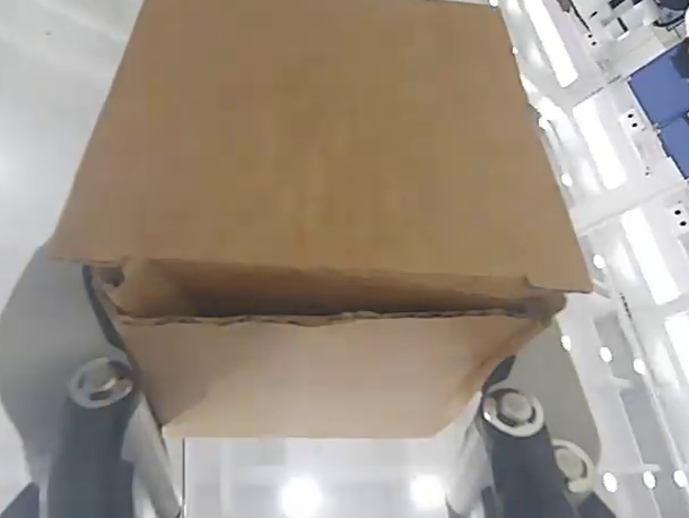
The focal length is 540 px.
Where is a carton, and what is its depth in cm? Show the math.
Pixel: (302, 199)
Endpoints: (67, 199), (575, 234)
Size in the image = sqrt((575 - 67)**2 + (234 - 199)**2) = 509 px
True size ~ 8.0 cm
Distance from the camera = focal length * true size / size in the image = 540 * 8.0 / 509 = 8.5 cm
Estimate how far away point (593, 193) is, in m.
7.07
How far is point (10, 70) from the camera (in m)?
4.99
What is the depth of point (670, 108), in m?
3.66
